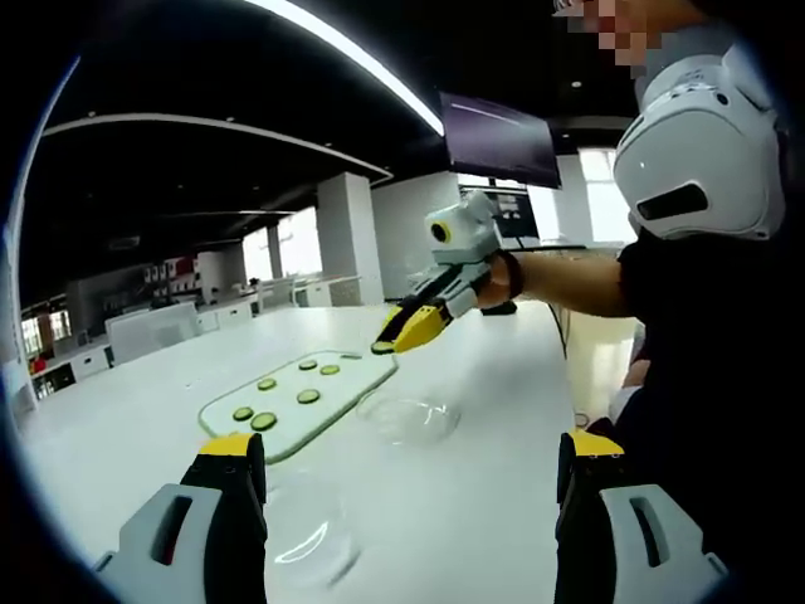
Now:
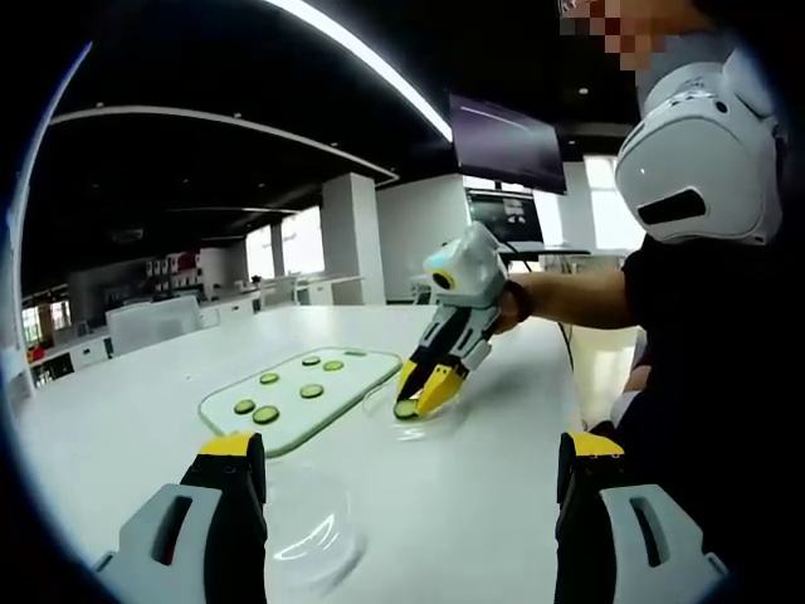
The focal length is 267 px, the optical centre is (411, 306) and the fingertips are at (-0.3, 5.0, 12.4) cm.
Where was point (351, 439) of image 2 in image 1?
[347, 444]
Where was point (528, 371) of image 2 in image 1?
[524, 368]
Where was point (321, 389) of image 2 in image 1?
[317, 394]
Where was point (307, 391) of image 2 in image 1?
[304, 397]
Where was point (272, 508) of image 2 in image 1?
[271, 510]
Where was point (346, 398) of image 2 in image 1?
[342, 402]
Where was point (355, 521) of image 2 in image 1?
[351, 525]
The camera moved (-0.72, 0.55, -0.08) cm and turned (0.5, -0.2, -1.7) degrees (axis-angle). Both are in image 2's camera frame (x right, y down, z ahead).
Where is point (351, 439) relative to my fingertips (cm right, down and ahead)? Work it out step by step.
Match in image 1: (347, 444)
Lens distortion: too large to triangulate
Estimated depth: about 22.6 cm
Right of the camera: about -5.7 cm
Down from the camera: about 12.6 cm
From the fingertips = (right, down, depth) - fingertips = (-5.7, 12.6, 22.6) - (-0.3, 5.0, 12.4) = (-5.4, 7.6, 10.2) cm
Would closing now pinch that exact spot? no
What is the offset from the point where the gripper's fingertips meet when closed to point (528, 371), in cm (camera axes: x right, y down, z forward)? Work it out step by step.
Match in image 1: (524, 368)
Lens distortion: small
Without the rotation = (524, 368) rotated by (-0.5, 0.2, 1.7) degrees = (523, 374)
Shift in x = 523 - 528 = -5 px, too small to triangulate
Estimated depth: about 32.9 cm
Right of the camera: about 15.9 cm
Down from the camera: about 8.8 cm
From the fingertips = (right, down, depth) - fingertips = (15.9, 8.8, 32.9) - (-0.3, 5.0, 12.4) = (16.2, 3.8, 20.5) cm
Would closing now pinch that exact spot? no
